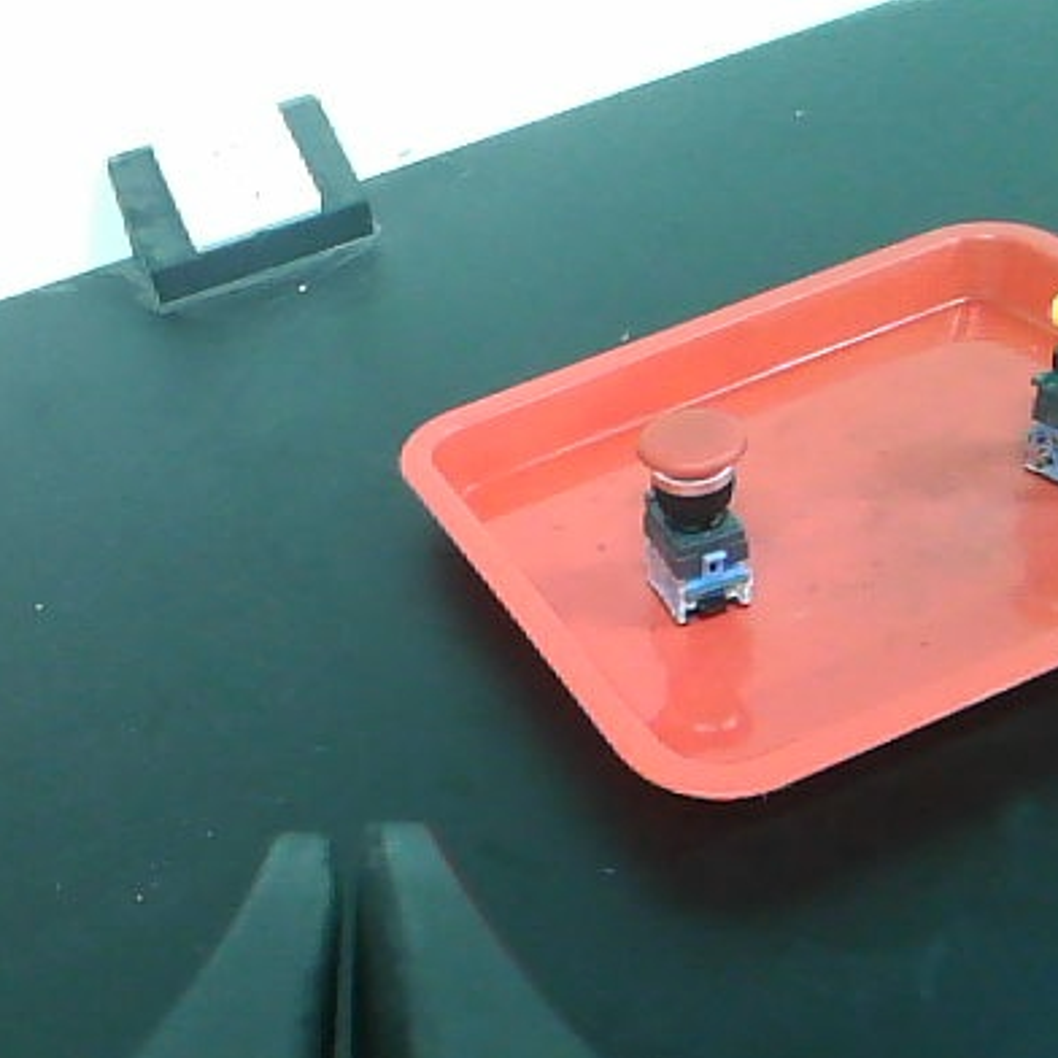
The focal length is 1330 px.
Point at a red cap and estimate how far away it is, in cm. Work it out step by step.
Pixel: (689, 443)
Edge pixels: (641, 443), (746, 443)
Span in the image = 746 - 641 = 105 px
Real span ≈ 3.6 cm
Depth = focal length * real span / span in the image = 1330 * 3.6 / 105 = 45.6 cm
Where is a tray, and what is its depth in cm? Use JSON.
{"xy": [935, 576], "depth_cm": 50.9}
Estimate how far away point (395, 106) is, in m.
0.910
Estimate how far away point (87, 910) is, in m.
0.466
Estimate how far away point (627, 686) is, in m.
0.496
